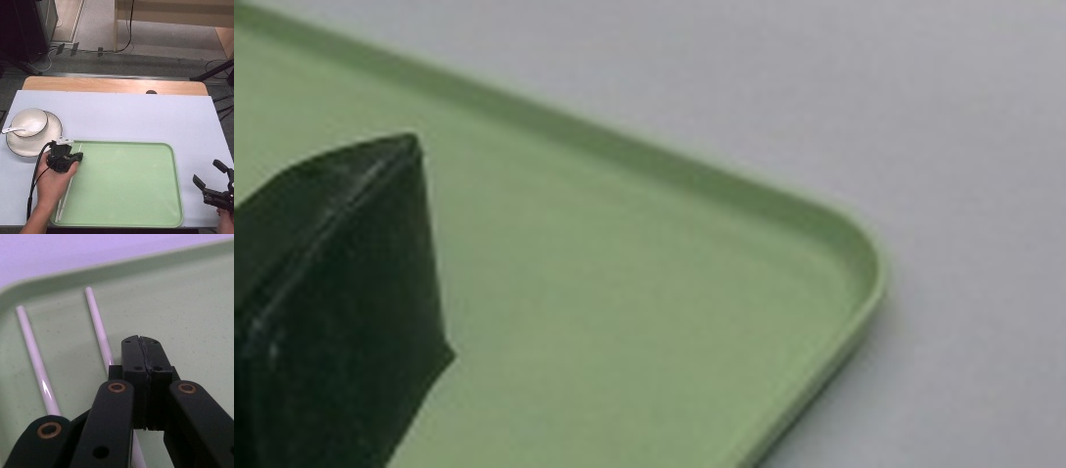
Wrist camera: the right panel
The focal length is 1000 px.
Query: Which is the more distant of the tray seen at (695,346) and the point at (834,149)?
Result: the point at (834,149)
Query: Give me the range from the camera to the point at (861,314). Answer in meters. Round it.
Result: 0.24m
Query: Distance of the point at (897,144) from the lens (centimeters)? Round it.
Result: 33cm
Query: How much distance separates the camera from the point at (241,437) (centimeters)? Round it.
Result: 7cm
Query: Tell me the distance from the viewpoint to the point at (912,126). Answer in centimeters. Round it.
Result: 33cm
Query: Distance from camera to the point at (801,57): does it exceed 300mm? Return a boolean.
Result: true
